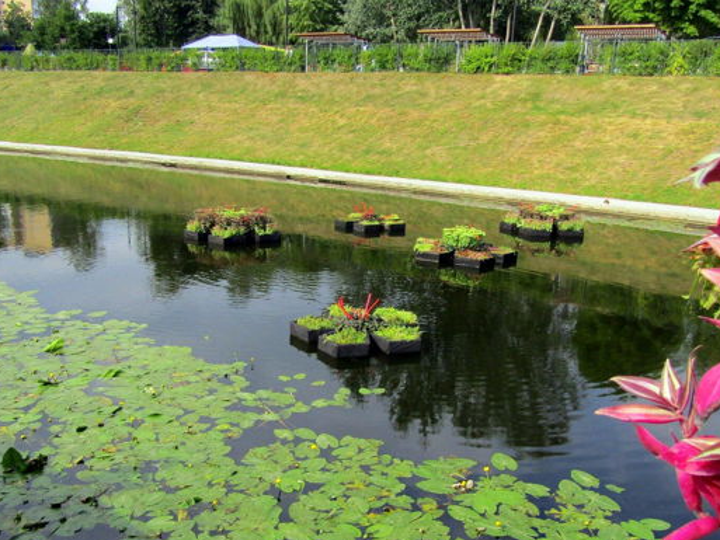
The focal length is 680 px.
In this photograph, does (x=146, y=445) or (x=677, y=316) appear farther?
(x=677, y=316)

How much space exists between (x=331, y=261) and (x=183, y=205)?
9.19 m

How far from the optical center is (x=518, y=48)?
42.0 m

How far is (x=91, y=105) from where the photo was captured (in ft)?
152

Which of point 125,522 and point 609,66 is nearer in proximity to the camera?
point 125,522

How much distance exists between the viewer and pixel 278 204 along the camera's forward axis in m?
25.3

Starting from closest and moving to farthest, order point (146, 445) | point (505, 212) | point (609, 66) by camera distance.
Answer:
point (146, 445) < point (505, 212) < point (609, 66)

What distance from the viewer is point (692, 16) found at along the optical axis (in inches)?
2151

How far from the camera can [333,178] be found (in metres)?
31.0

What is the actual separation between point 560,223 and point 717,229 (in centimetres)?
2053

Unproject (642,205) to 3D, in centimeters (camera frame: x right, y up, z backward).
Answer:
(1076, 246, -2572)

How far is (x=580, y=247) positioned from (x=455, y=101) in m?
21.4

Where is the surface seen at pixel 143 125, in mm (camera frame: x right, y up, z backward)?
(-13533, 9062, -42539)

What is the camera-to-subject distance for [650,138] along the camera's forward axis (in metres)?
31.5

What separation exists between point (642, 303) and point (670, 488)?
785 cm

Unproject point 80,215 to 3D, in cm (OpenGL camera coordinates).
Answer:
(-940, 185, -2293)

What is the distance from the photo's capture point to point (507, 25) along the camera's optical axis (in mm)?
68501

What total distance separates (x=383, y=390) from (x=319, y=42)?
50146 mm

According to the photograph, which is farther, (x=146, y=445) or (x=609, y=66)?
(x=609, y=66)

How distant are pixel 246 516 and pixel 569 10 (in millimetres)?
65939

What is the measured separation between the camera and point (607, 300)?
15385 millimetres

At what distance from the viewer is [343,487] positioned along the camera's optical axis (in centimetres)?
759

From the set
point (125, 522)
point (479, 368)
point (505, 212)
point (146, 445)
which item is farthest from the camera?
point (505, 212)
